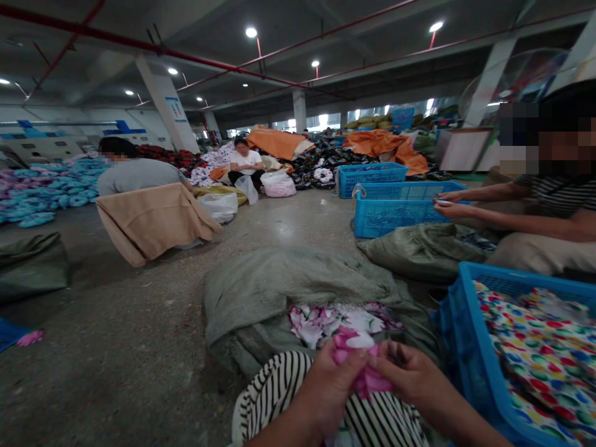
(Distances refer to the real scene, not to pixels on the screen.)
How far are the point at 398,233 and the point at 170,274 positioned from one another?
1419mm

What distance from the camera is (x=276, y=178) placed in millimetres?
2466

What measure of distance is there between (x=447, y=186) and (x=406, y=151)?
1.99 m

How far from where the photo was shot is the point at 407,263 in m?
0.98

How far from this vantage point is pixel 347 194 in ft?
7.89

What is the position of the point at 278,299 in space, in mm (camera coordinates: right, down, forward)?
(-77, 397, 763)

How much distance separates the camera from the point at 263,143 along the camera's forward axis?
10.531 feet

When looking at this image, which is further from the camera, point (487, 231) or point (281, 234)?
point (281, 234)

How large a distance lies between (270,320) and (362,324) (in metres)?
0.33

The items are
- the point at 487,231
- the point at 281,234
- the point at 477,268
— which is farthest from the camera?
the point at 281,234

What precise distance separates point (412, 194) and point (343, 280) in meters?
1.33

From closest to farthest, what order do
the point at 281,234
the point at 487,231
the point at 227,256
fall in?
1. the point at 487,231
2. the point at 227,256
3. the point at 281,234

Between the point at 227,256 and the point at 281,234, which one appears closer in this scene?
the point at 227,256

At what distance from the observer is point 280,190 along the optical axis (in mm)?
2396

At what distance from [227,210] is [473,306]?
1.76 meters

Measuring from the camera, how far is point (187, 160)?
383.6cm

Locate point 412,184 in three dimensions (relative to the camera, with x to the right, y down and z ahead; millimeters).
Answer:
(935, -424, 1610)

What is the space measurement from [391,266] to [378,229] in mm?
480

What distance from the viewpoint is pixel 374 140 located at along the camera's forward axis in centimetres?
336.1

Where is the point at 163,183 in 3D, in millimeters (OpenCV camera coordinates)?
(-846, -331, 1123)

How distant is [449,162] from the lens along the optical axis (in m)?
2.66

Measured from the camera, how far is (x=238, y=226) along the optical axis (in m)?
1.77
